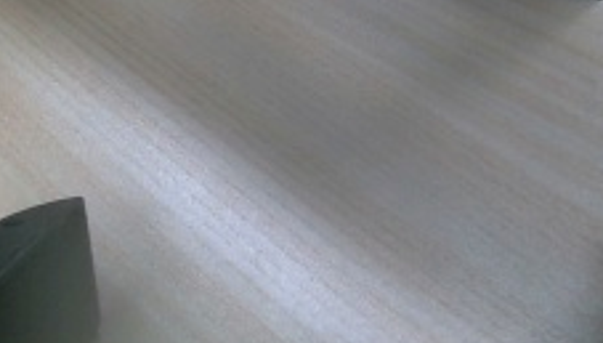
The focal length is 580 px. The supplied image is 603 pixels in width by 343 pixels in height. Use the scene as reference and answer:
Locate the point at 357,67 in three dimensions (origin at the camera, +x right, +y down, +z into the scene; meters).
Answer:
(0.012, -0.022, 0.121)

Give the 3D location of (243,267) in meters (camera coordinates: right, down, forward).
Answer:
(-0.010, 0.017, 0.102)

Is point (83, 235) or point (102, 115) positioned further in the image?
point (102, 115)

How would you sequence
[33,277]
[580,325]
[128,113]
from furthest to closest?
[128,113]
[580,325]
[33,277]

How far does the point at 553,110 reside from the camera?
0.12 meters

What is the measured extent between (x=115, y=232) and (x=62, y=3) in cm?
5.9

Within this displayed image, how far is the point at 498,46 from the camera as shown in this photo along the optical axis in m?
0.12

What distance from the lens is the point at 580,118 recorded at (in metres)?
0.11

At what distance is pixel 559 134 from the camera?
112 mm

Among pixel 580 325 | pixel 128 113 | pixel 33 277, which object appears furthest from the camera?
pixel 128 113

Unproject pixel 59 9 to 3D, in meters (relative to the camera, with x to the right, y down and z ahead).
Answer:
(-0.054, -0.036, 0.132)

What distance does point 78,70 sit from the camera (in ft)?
0.41

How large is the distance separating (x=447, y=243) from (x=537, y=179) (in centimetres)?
2.2

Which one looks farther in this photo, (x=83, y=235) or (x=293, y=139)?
(x=293, y=139)

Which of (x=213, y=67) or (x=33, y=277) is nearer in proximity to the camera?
(x=33, y=277)

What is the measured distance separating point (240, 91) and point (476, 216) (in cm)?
5.3

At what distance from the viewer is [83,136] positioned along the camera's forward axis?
116mm

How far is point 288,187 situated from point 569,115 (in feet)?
0.19

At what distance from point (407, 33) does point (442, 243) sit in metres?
0.05

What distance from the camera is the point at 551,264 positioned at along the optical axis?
0.10 m

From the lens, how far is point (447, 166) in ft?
0.36

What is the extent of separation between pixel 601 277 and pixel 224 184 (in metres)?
0.07

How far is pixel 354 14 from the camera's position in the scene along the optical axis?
0.13m
